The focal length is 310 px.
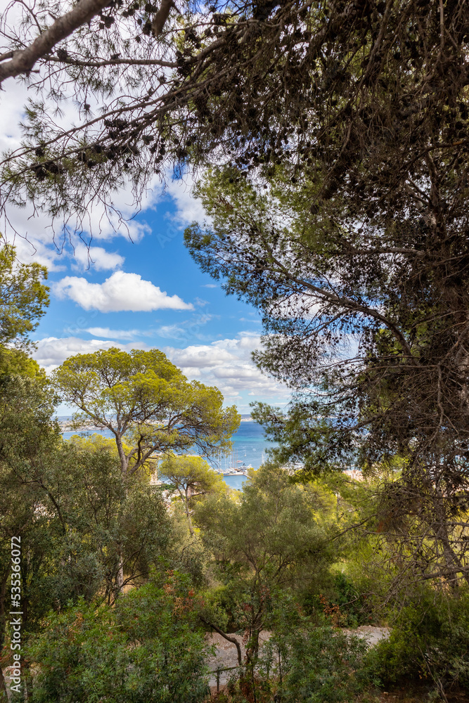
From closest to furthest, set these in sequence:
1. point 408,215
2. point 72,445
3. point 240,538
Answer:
point 408,215 → point 72,445 → point 240,538

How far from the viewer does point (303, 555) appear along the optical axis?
8.38m

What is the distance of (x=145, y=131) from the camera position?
1.99 metres

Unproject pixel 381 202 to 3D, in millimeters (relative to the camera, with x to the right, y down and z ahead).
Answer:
(1156, -1170, 2469)

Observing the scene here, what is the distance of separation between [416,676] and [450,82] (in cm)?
826

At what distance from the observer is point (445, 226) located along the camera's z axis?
2627 millimetres

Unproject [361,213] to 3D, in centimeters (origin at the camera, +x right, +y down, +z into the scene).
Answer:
(119, -130, 294)

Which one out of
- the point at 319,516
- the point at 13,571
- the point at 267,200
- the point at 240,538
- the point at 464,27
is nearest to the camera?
the point at 464,27

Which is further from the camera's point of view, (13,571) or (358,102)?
(13,571)

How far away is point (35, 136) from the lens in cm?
196

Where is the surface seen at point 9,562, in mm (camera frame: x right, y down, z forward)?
(-3522, 3297, 4914)

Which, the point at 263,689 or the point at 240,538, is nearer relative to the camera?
the point at 263,689

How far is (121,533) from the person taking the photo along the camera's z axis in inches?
223

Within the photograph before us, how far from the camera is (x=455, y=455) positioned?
2.13m

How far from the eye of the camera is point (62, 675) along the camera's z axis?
2631 millimetres

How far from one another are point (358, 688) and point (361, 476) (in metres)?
2.26

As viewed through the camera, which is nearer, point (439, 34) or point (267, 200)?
point (439, 34)

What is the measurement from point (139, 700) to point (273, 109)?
4394 millimetres

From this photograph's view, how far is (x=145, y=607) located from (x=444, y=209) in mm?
4968

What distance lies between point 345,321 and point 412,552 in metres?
2.19

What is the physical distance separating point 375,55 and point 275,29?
0.55 meters

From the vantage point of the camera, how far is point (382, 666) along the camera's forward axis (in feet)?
17.9

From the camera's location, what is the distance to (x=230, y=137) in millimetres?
2242
